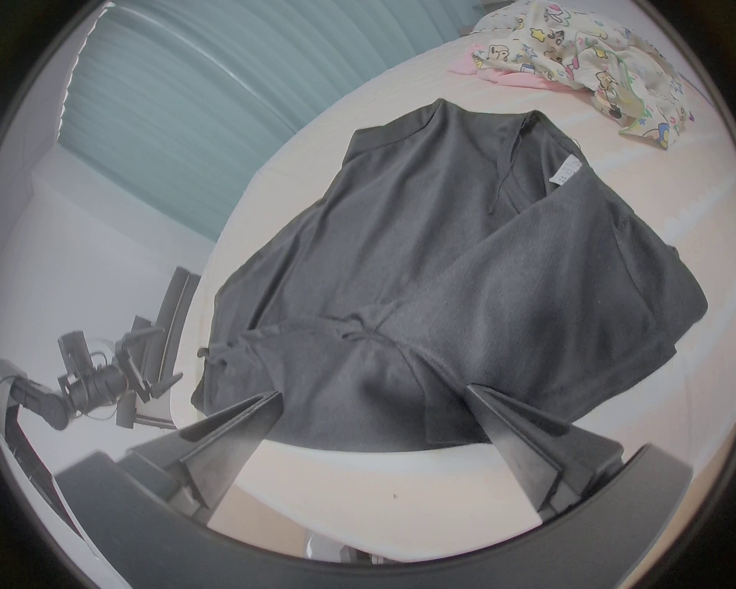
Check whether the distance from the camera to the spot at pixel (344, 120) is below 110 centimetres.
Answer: Yes
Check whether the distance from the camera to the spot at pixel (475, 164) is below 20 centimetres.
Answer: Yes
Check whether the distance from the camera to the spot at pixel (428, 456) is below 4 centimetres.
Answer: No
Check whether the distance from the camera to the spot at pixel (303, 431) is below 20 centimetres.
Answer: Yes
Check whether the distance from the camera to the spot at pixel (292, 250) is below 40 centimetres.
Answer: Yes
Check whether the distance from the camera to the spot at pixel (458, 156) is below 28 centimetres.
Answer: Yes
